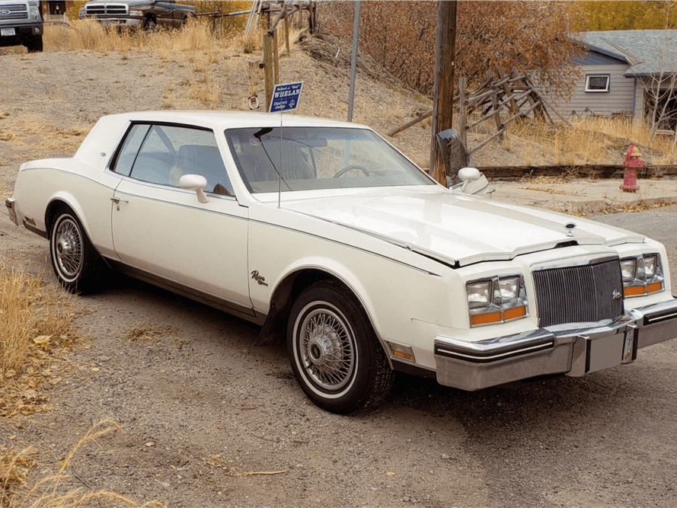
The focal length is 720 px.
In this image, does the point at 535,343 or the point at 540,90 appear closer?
the point at 535,343

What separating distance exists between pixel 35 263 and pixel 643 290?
5.31 metres

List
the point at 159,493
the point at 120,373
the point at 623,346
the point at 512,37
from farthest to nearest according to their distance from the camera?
the point at 512,37 → the point at 120,373 → the point at 623,346 → the point at 159,493

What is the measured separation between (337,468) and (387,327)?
704 millimetres

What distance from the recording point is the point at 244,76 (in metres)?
17.1

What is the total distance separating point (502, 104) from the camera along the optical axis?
18.6 metres

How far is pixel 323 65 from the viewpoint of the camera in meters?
18.6

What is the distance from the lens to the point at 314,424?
378 cm

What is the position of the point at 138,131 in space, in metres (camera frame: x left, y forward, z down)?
(1.54, 5.51, -0.94)

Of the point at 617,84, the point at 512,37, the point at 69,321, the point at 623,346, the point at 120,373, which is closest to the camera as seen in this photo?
the point at 623,346

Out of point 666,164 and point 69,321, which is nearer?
point 69,321

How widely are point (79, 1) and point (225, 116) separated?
51.3 metres

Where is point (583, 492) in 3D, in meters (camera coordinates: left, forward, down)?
(-1.08, 3.17, 1.05)

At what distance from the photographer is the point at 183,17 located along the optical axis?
21915 mm

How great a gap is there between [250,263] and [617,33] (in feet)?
118

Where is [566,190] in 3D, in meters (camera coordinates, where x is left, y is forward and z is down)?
(-4.01, 12.61, -1.11)

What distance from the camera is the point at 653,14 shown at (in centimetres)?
4441

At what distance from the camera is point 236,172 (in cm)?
450

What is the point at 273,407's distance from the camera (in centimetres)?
400

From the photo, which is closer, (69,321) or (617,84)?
(69,321)

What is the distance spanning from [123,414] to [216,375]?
743 millimetres

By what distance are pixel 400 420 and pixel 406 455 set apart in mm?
373

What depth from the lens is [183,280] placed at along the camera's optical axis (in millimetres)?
4792
